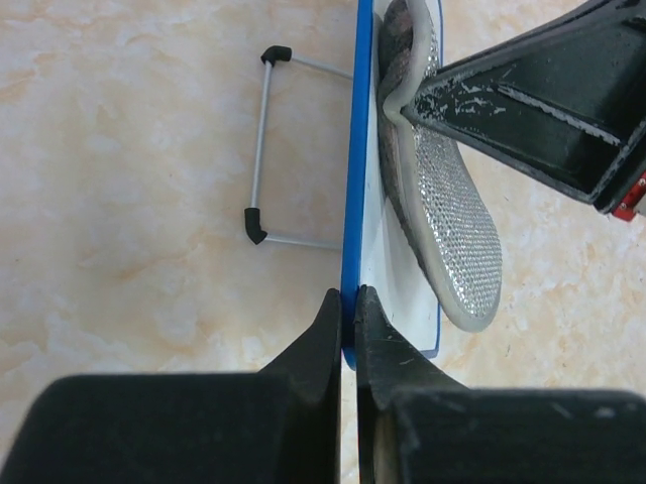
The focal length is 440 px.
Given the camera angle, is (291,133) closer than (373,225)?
No

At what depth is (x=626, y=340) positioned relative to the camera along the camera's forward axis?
1.461 ft

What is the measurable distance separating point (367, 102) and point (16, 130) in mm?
229

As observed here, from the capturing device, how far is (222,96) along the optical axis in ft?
1.063

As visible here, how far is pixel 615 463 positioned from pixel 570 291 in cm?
46.2

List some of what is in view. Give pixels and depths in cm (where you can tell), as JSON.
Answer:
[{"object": "thin bent metal wire stand", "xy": [261, 151]}, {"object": "whiteboard", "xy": [387, 264], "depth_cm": 18.4}]

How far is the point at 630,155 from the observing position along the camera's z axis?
0.142 metres

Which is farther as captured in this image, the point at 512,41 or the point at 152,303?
the point at 152,303

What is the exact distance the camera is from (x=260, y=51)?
0.343m

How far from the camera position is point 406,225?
0.594ft

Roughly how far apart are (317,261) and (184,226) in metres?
0.097

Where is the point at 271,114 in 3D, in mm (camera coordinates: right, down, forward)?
(-39, -97, 336)

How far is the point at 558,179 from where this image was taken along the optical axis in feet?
0.516

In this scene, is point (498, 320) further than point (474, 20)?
No

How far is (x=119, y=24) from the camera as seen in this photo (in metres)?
0.306

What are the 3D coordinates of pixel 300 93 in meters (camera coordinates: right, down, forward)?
(-0.018, -0.119, 0.350)

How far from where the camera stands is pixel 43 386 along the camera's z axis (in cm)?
25.0

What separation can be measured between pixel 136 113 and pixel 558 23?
256 mm
